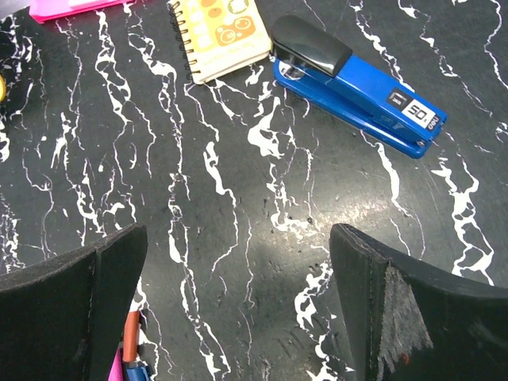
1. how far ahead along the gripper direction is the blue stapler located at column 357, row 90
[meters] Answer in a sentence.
The forward distance from the fingertips along the gripper's axis to the blue stapler located at column 357, row 90 is 0.117 meters.
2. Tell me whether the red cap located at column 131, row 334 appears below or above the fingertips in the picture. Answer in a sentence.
The red cap located at column 131, row 334 appears below the fingertips in the picture.
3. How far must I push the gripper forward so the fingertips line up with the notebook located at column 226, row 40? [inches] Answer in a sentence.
Depth-wise, along the approach, the notebook located at column 226, row 40 lies in front of the fingers by 8.8 inches.
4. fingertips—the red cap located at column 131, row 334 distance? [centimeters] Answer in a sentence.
Distance from the claw tips to the red cap located at column 131, row 334 is estimated at 18.8 centimeters.
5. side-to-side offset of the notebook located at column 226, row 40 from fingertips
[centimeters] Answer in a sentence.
Compared with the fingertips, the notebook located at column 226, row 40 sits off to the side by 1.5 centimeters left.
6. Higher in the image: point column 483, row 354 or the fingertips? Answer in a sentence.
In the image, the fingertips appear higher than point column 483, row 354.
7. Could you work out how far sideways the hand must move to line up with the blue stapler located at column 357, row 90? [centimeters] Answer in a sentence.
The TCP must translate sideways to align with the blue stapler located at column 357, row 90, by 8.5 centimeters right.
